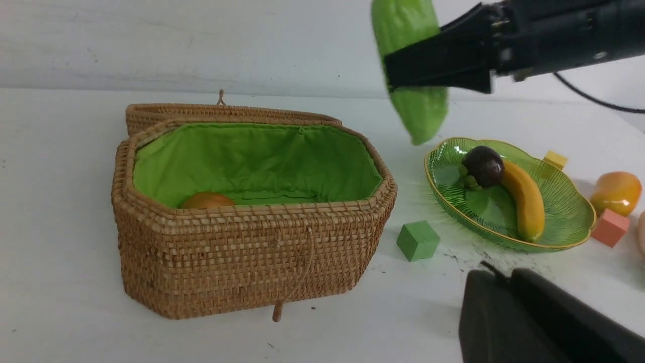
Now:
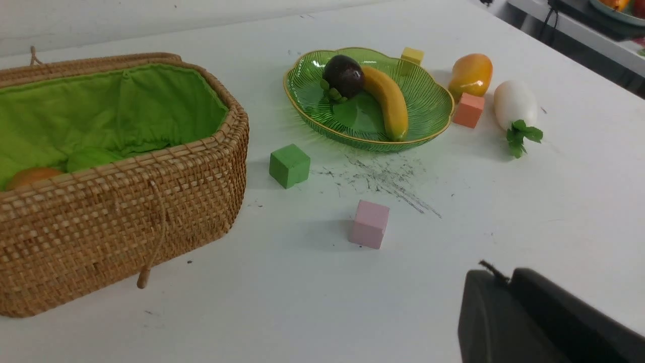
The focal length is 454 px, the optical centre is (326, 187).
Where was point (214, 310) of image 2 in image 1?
[327, 362]
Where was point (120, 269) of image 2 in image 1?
[256, 298]
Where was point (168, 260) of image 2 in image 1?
[294, 301]
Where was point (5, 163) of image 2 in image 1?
[189, 183]
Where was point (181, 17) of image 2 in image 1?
[340, 85]
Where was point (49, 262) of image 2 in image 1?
[208, 277]
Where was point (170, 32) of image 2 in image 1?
[327, 96]
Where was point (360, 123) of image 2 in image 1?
[490, 214]
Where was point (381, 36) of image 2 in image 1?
[523, 134]
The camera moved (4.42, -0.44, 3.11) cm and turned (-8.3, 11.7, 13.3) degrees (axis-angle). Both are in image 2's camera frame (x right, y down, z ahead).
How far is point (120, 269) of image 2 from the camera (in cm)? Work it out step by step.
Match in image 1: (256, 298)
Lens distortion: small
Without the rotation = (256, 298) rotated by (8.3, -11.7, -13.3) degrees = (182, 258)
Shift in x = 182 − 120 = 62 px
Pixels from centre = 182 − 326 = -144 px
Depth = (focal length × move right − pixels from centre × move ahead) / shift = (454 × 4.42 − (-144) × 3.11) / 62 = (2006.68 − (-447.84)) / 62 = 2454.52 / 62 = 39.6 cm
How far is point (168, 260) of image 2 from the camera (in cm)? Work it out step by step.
Match in image 1: (294, 301)
Lens distortion: small
Without the rotation = (294, 301) rotated by (8.3, -11.7, -13.3) degrees = (221, 251)
Shift in x = 221 − 168 = 53 px
Pixels from centre = 221 − 326 = -105 px
Depth = (focal length × move right − pixels from centre × move ahead) / shift = (454 × 4.42 − (-105) × 3.11) / 53 = (2006.68 − (-326.55)) / 53 = 2333.23 / 53 = 44.0 cm
